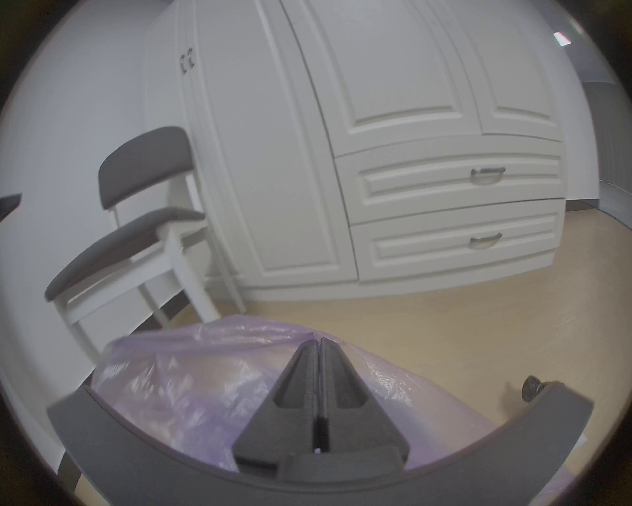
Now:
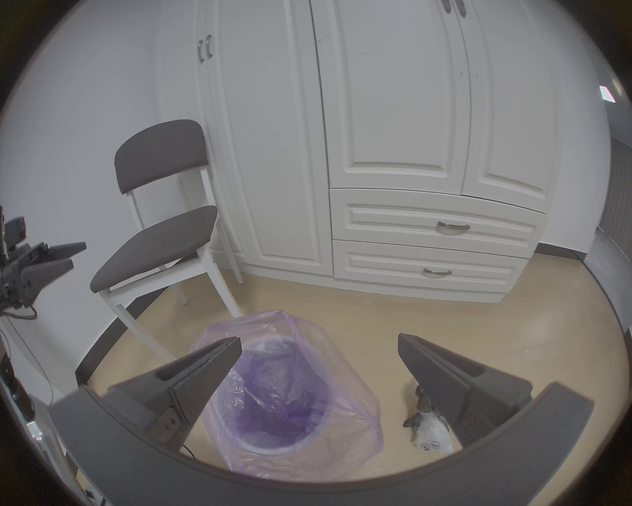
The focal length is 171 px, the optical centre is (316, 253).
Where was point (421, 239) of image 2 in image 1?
[458, 198]
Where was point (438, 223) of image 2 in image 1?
[472, 172]
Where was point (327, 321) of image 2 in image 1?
[363, 339]
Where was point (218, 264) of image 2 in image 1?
[217, 294]
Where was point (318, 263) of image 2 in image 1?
[336, 265]
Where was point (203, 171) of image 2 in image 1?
[189, 177]
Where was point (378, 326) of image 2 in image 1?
[436, 329]
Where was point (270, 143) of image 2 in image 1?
[258, 127]
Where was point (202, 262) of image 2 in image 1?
[166, 251]
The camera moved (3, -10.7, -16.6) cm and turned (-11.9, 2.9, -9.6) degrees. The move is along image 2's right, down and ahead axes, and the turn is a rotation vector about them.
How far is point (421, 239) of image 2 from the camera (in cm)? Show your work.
Same point in image 1: (458, 198)
Lens distortion: too large to triangulate
Estimated depth ≈ 50.6 cm
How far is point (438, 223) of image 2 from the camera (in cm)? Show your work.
Same point in image 1: (472, 172)
Lens distortion: too large to triangulate
Estimated depth ≈ 45.5 cm
